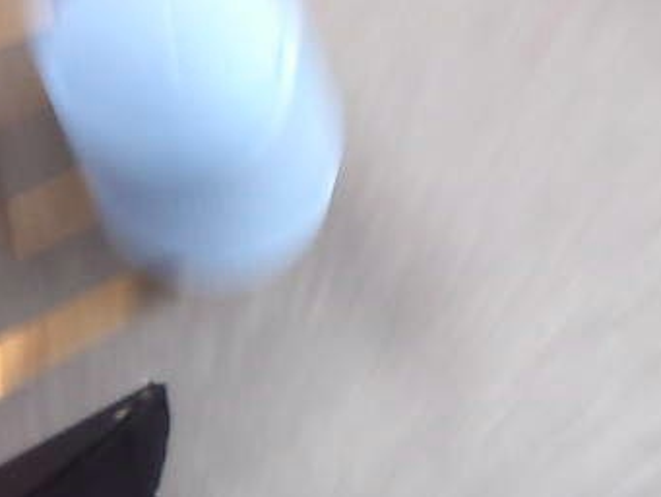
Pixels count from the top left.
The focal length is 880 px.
Input: Looking at this photo, what's the depth of the inverted cup @ (192, 94) in meters? Just the number.
Output: 0.196
Input: Which is closer to the camera if you compare the spot at pixel (216, 202) and the spot at pixel (442, 496)?
Output: spot at pixel (216, 202)
Input: Pick the nearer of the spot at pixel (256, 90) and the spot at pixel (543, 284).
Output: spot at pixel (256, 90)
Input: What depth would a depth sensor at the camera report for the spot at pixel (30, 274) in meters? Just the number.
Output: 0.345
Input: Give an estimate of the distance between the spot at pixel (530, 257) and the inverted cup @ (192, 94). Answer in meters. Just the number.
Output: 0.210
Input: Give me the range from the camera to the spot at pixel (159, 99). Answer in meters. Just the number.
Output: 0.195
Input: depth of the spot at pixel (530, 257)
Answer in meters. Just the number.
Output: 0.369
